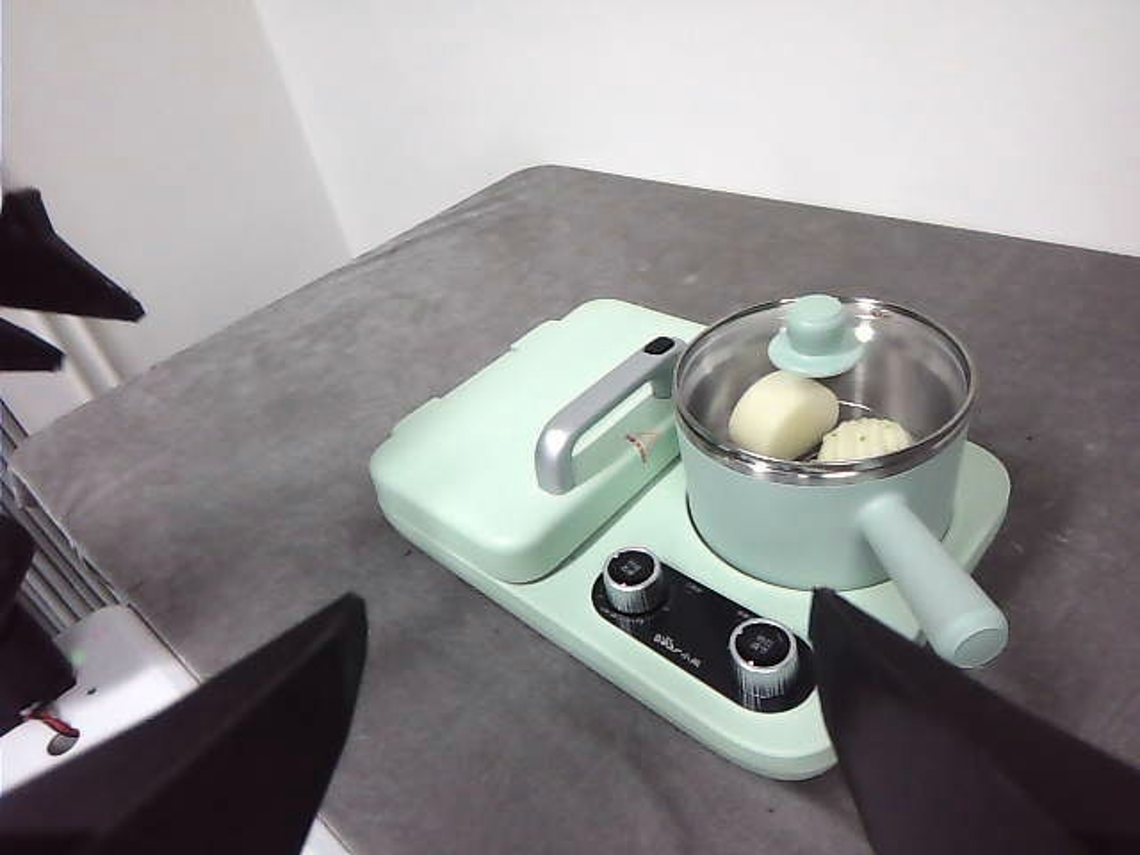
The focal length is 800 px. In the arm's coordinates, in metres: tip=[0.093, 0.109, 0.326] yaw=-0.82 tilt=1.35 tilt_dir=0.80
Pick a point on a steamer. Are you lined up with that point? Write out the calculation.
Steamer: at (811, 472)
Spot straight below the gripper: below the picture
Gap right in the picture ≈ 0.078 m
Gap up in the picture ≈ 0.221 m
Picture right, in the arm's axes = (cos(yaw), sin(yaw)) = (cos(-0.82), sin(-0.82)) = (0.682, -0.731)
Picture up, in the arm's axes = (-sin(yaw), cos(yaw)) = (0.731, 0.682)
Move = gap right × picture right + gap up × picture up = 0.078 × (0.682, -0.731) + 0.221 × (0.731, 0.682) = (0.215, 0.094) m
Goal = tip + move = (0.093, 0.109) + (0.215, 0.094) = (0.308, 0.203) m
Distance to move = √(0.215² + 0.094²) = 0.235 m
Lined up (within 0.02 m)? 0.235 ≥ 0.02, so no
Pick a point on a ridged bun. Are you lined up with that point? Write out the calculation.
Ridged bun: at (863, 439)
Spot straight below the gripper: below the picture
Gap right in the picture ≈ 0.115 m
Gap up in the picture ≈ 0.266 m
Picture right, in the arm's axes = (cos(yaw), sin(yaw)) = (cos(-0.82), sin(-0.82)) = (0.682, -0.731)
Picture up, in the arm's axes = (-sin(yaw), cos(yaw)) = (0.731, 0.682)
Move = gap right × picture right + gap up × picture up = 0.115 × (0.682, -0.731) + 0.266 × (0.731, 0.682) = (0.273, 0.097) m
Goal = tip + move = (0.093, 0.109) + (0.273, 0.097) = (0.366, 0.206) m
Distance to move = √(0.273² + 0.097²) = 0.290 m
Lined up (within 0.02 m)? 0.290 ≥ 0.02, so no
